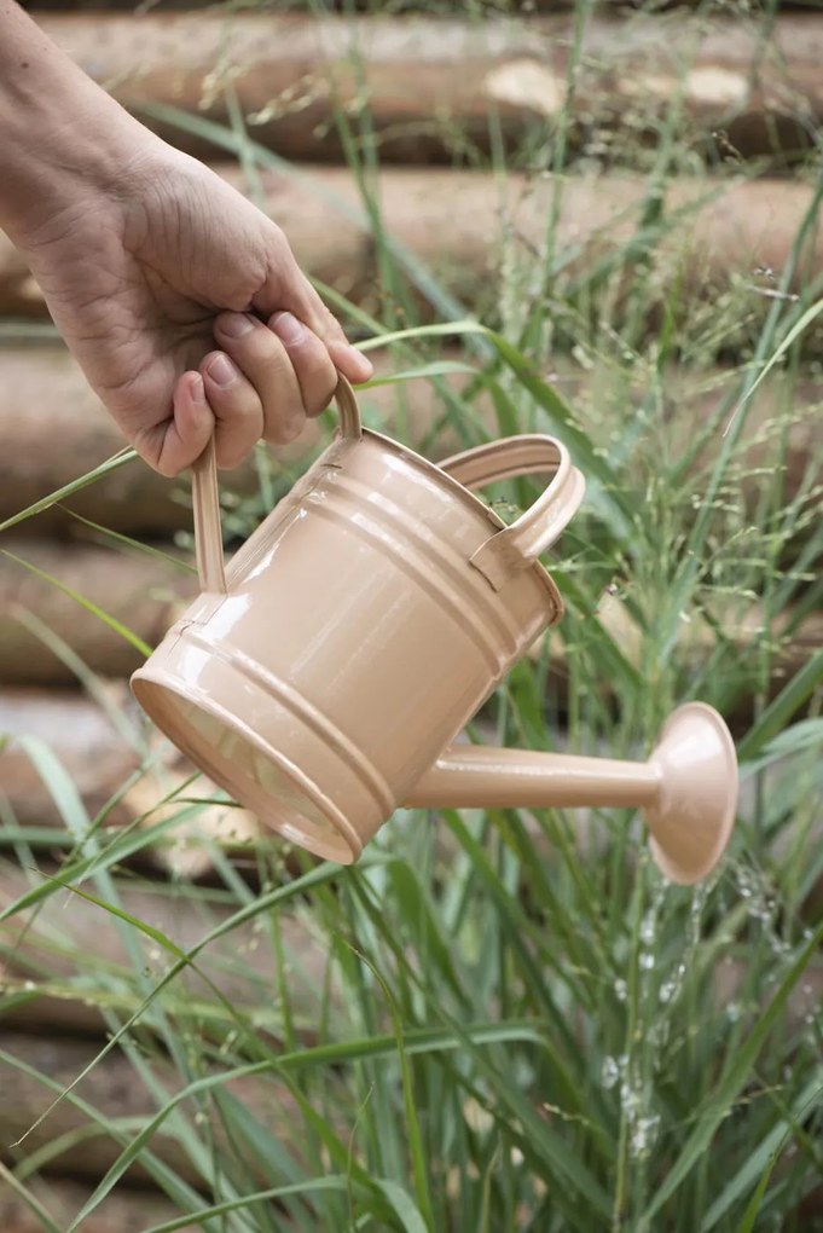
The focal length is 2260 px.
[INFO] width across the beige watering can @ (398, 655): 6.6 inches
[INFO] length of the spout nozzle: 2.4 inches
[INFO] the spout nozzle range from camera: 29.4 inches
